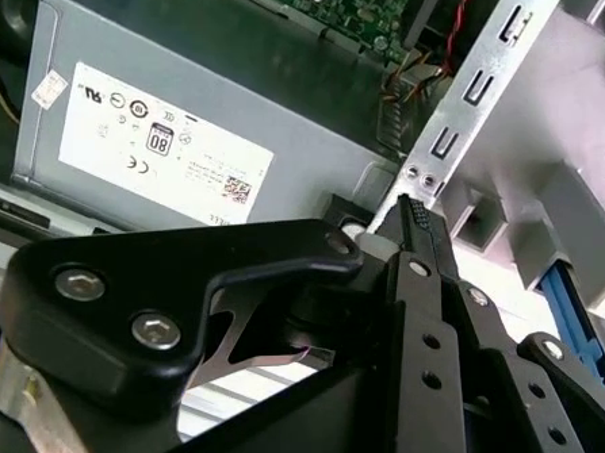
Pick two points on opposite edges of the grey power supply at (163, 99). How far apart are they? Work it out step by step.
Physical span: about 16.5 cm
Opposite edges: (23, 108), (379, 86)
Apparent span = sqrt((379 - 23)^2 + (108 - 86)^2) = 357 px
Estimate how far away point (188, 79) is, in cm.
19.4
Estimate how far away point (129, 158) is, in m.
0.211
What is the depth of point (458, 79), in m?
0.178
